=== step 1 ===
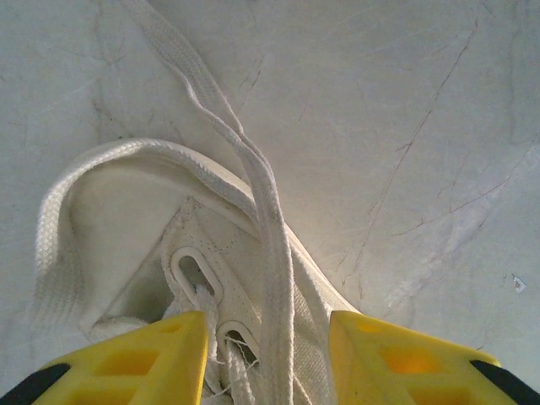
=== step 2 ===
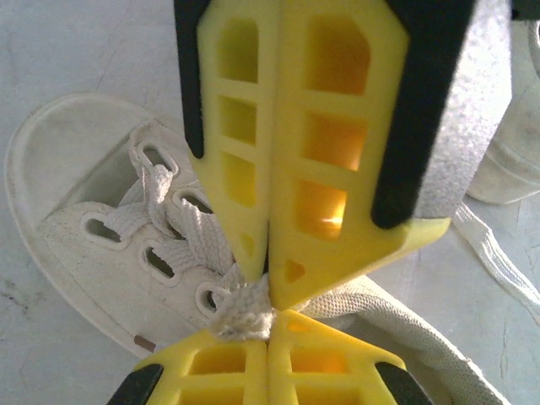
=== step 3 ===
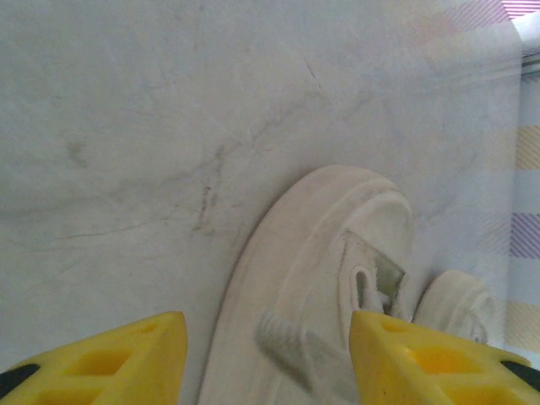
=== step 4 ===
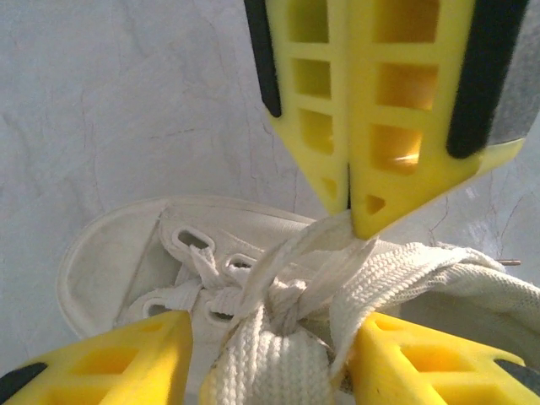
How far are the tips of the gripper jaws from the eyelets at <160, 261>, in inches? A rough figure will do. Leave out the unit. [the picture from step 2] 2
